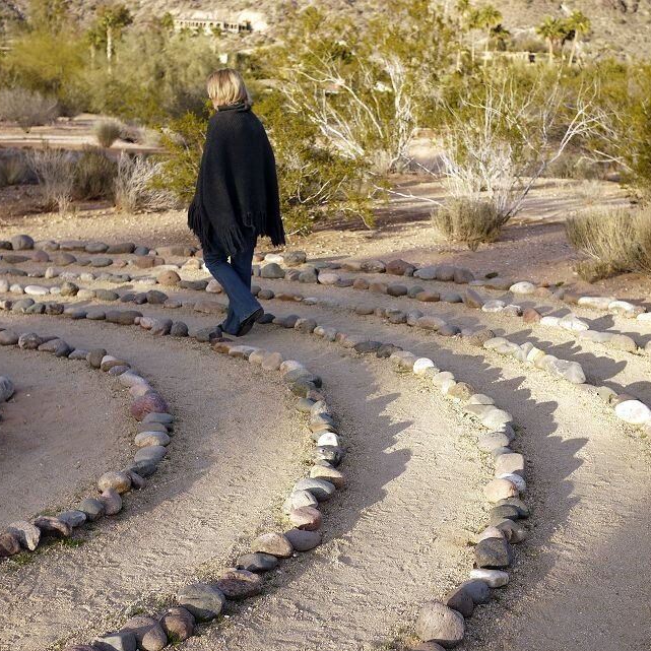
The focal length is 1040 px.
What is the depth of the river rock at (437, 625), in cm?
370.7
